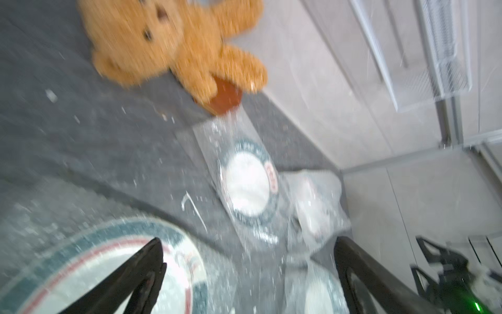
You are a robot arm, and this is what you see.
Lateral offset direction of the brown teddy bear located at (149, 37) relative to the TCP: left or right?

Left.

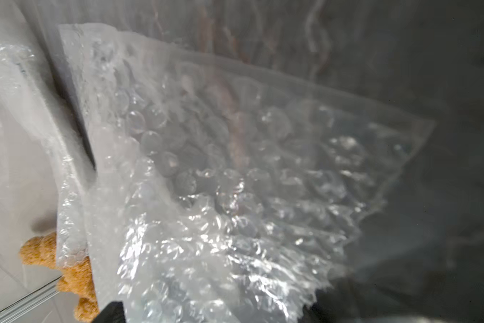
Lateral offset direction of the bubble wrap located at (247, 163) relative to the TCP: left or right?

Right.

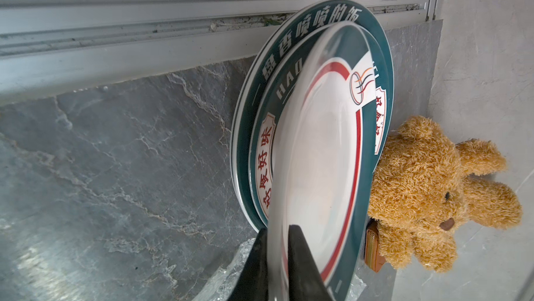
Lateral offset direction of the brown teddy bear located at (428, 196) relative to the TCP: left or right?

Right.

